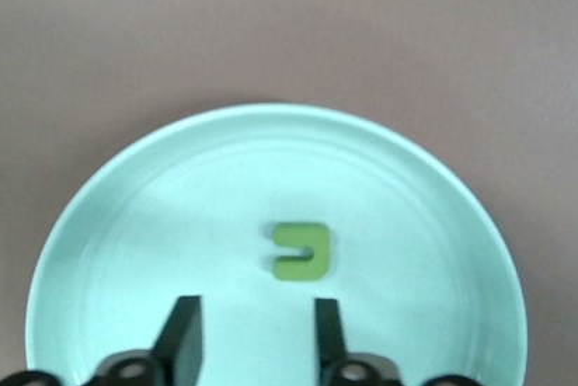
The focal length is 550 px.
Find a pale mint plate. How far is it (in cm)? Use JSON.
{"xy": [177, 216], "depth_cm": 22.7}
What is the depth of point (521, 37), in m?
0.224
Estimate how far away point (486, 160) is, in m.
0.231
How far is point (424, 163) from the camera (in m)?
0.206
